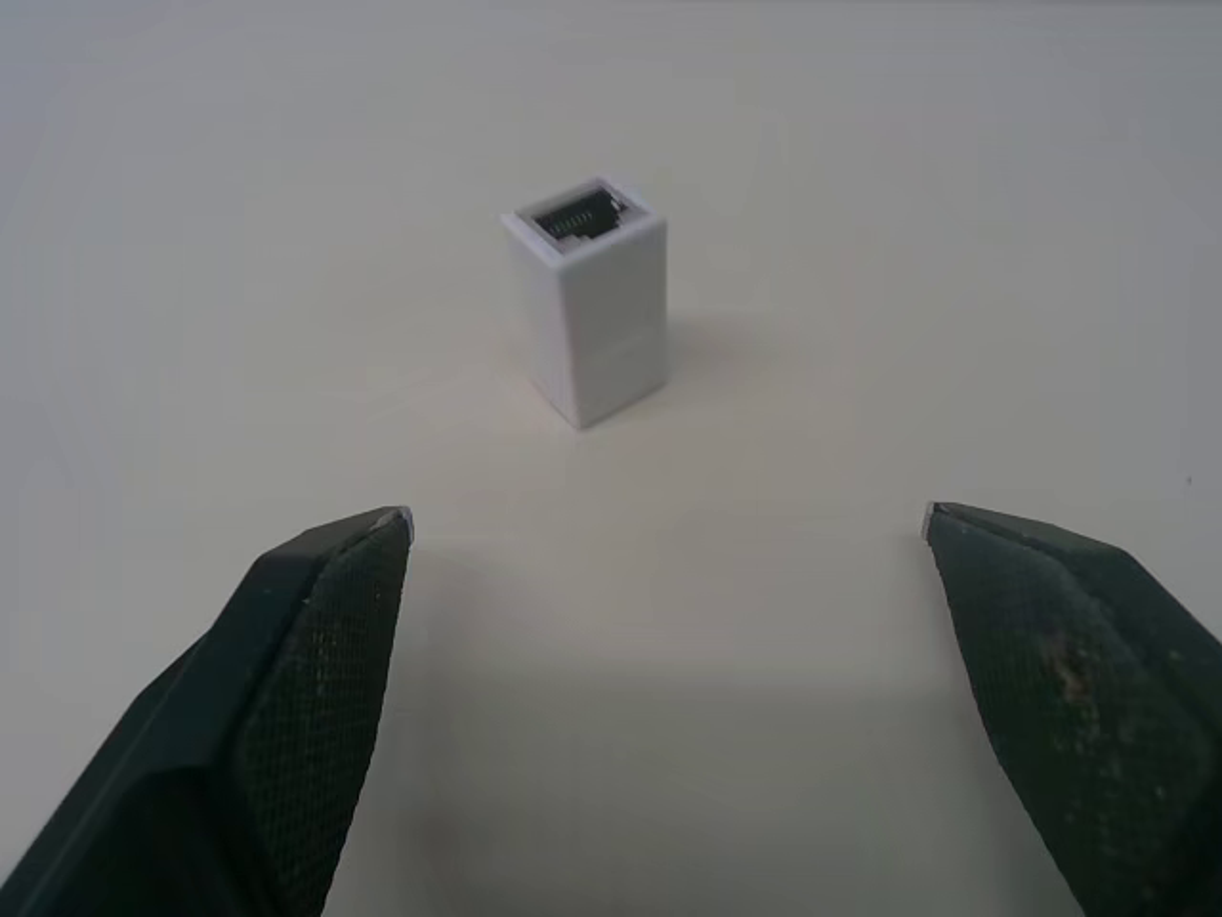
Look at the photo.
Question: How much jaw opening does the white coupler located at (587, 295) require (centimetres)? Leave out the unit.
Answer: 2.3

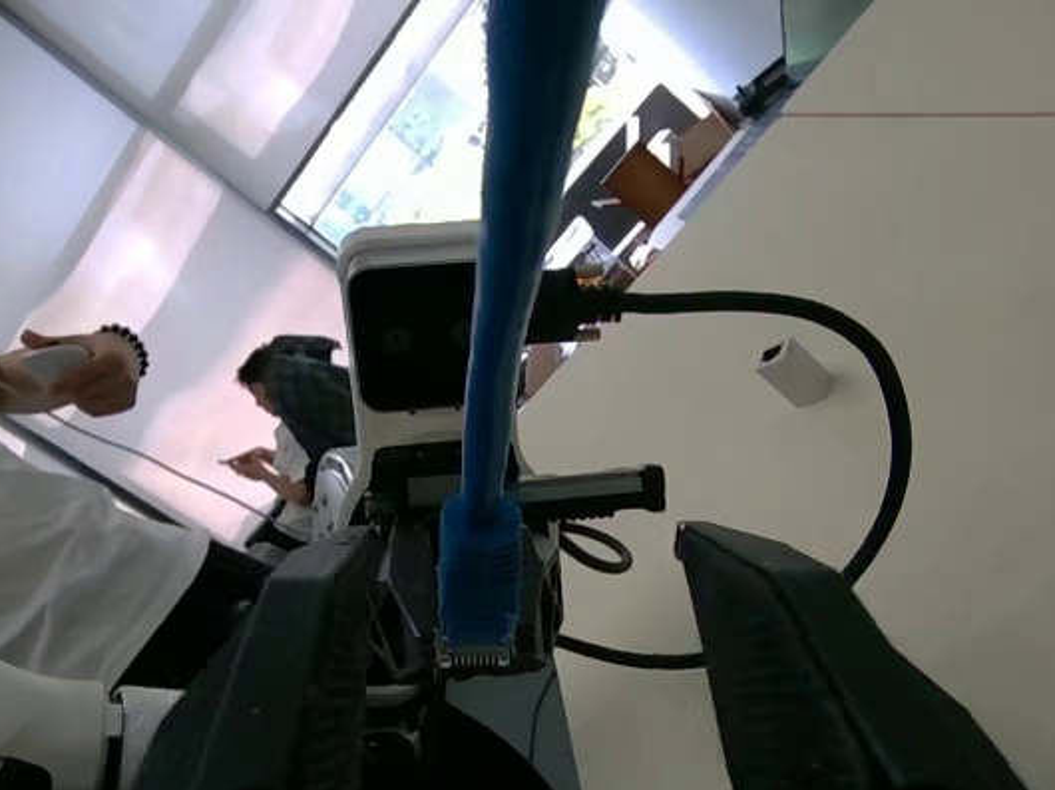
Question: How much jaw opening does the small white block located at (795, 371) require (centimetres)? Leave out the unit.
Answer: 2.3

